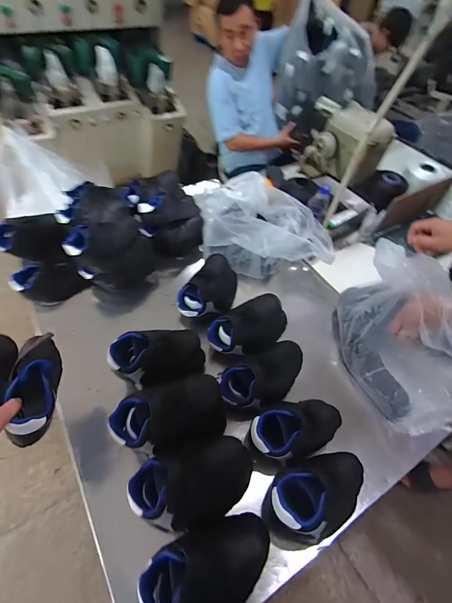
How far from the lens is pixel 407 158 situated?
135.6cm

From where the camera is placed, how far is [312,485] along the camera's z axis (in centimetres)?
51.2

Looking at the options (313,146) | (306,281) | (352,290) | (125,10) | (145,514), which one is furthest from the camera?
(125,10)

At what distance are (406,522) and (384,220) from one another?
1147 mm

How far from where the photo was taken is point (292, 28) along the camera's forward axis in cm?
150.8

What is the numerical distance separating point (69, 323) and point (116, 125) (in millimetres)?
1490

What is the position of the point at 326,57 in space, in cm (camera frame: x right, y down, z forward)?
(46.5, -113.1, 141.1)

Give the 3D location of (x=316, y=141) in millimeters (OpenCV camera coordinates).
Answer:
(382, -674, 1281)

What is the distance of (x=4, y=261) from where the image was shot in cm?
215.3

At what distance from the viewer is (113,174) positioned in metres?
2.069

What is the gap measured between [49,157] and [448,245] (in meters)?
1.754

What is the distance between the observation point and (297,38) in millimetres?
1491

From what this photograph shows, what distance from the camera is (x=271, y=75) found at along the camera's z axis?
1.688 m

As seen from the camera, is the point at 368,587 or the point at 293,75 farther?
the point at 293,75

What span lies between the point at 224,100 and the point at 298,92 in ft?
1.284

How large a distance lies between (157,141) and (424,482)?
7.577 feet

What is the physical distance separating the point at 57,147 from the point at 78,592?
2.109m

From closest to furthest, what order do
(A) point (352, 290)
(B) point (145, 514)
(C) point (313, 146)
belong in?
(B) point (145, 514) < (A) point (352, 290) < (C) point (313, 146)

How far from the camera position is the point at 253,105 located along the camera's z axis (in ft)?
5.466

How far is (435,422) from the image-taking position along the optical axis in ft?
2.303

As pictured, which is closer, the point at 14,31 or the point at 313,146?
the point at 313,146

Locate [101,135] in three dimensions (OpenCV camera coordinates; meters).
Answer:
(-0.764, -1.016, 1.870)
